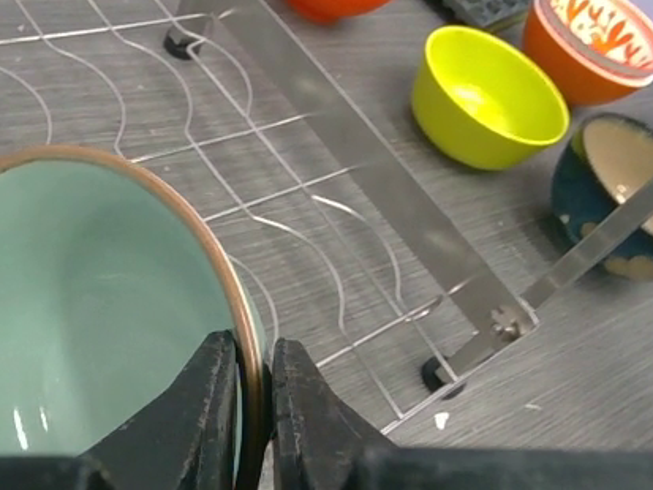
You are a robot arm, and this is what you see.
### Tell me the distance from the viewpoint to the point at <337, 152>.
Approximately 35.8 cm.

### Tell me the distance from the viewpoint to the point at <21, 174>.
Approximately 16.0 cm.

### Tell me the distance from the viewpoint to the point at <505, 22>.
Approximately 62.5 cm.

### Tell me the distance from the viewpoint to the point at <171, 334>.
Approximately 16.9 cm.

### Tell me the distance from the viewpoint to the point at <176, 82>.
Approximately 41.6 cm.

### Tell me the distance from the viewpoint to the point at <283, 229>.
Approximately 38.2 cm.

